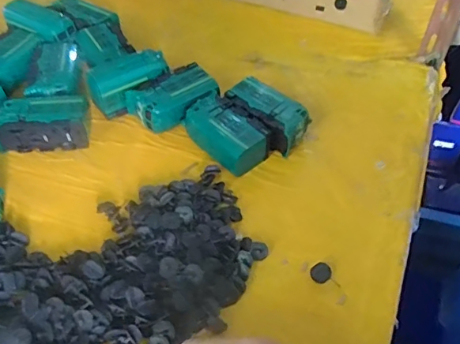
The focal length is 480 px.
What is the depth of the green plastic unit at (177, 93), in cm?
54.6
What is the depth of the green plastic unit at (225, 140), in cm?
51.0
